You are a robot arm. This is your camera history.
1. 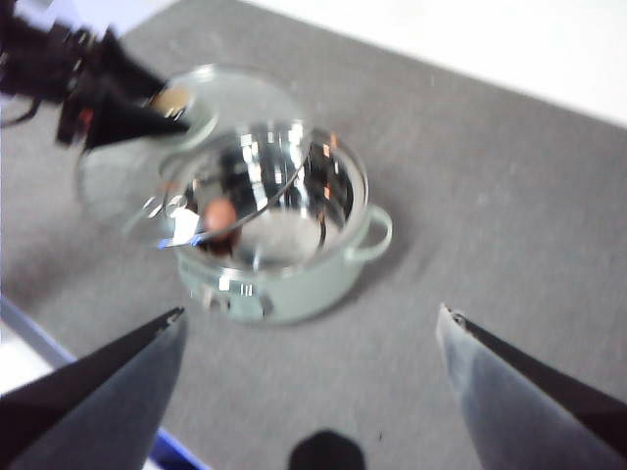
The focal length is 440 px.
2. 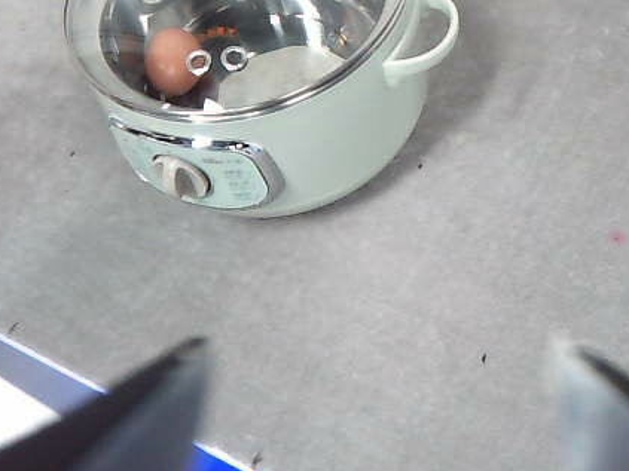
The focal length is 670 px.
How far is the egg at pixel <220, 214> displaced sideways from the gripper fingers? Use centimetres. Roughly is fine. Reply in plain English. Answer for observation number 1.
12 centimetres left.
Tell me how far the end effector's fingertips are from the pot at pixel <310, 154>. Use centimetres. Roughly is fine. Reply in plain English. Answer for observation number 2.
Around 33 centimetres to the pot at pixel <310, 154>.
